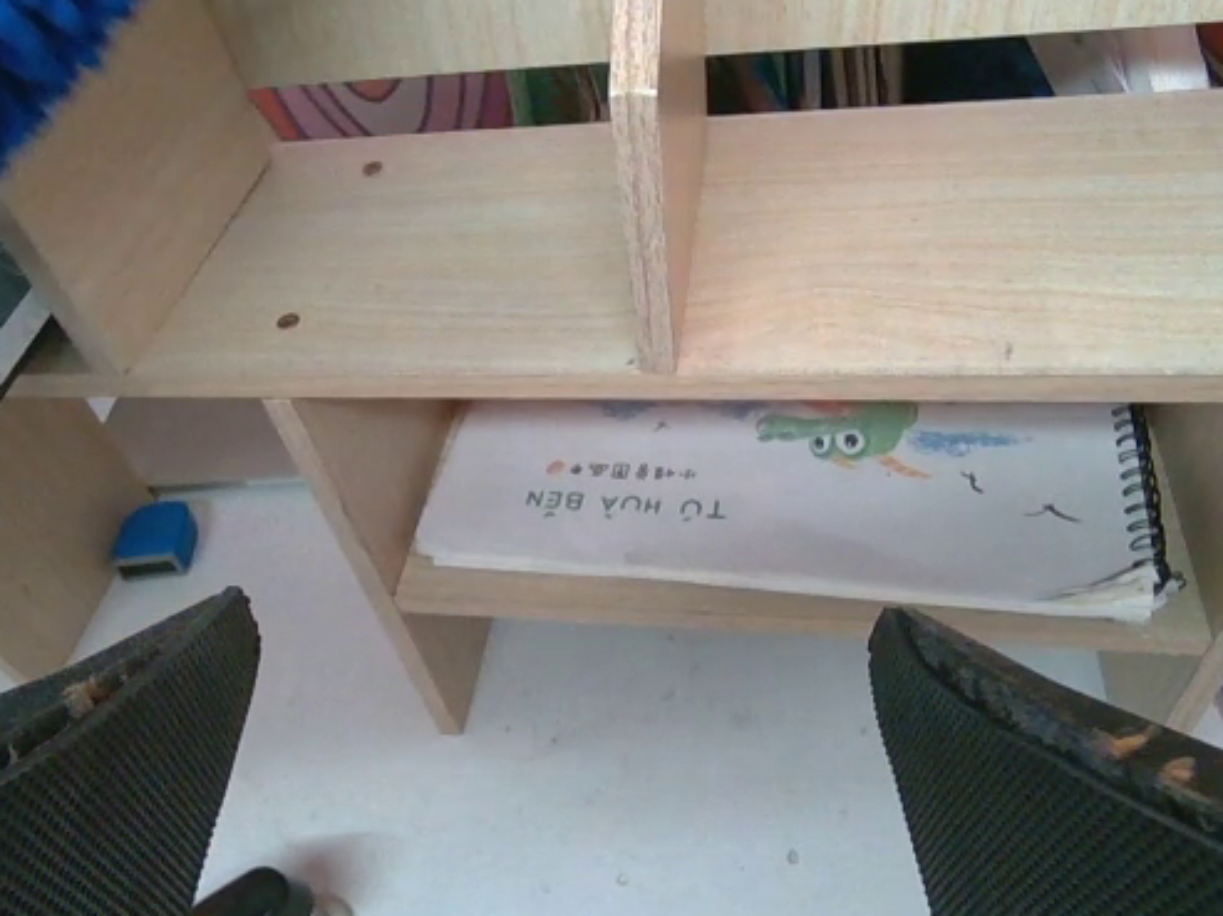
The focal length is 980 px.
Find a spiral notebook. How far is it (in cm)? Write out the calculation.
Location: (775, 510)
Edge pixels: (443, 463), (1158, 516)
Size in pixels = sqrt((1158 - 443)**2 + (516 - 463)**2) = 717 px
Real size ~ 28.4 cm
Distance from the camera = focal length * real size / size in pixels = 980 * 28.4 / 717 = 38.8 cm
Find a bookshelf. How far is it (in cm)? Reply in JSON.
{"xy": [948, 227], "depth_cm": 31.3}
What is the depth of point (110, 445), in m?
0.602
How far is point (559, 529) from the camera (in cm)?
40.4
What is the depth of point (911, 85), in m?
0.478
